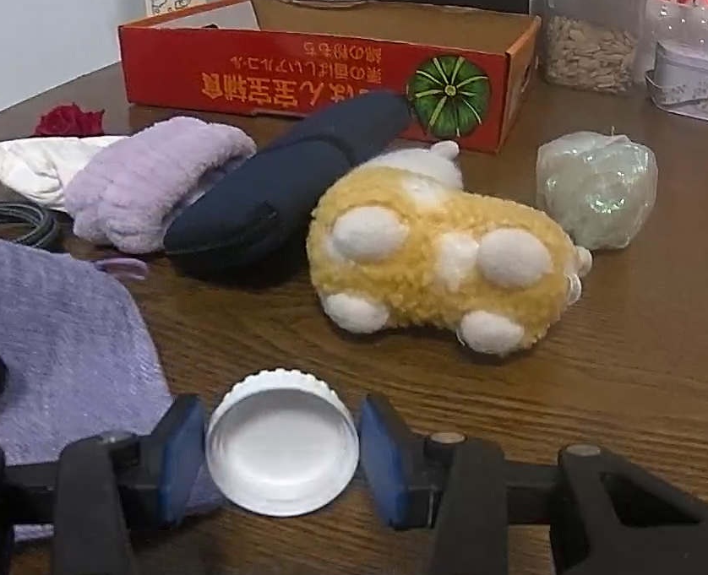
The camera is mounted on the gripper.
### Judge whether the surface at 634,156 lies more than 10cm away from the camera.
yes

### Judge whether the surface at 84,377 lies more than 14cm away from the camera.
yes

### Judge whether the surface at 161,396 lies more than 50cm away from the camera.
no

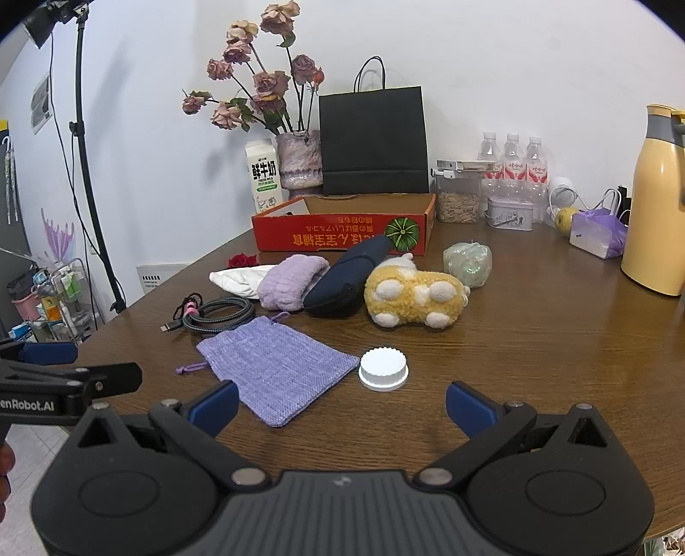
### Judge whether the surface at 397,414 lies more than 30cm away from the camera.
no

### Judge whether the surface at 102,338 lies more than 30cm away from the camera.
yes

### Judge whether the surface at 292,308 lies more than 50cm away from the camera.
no

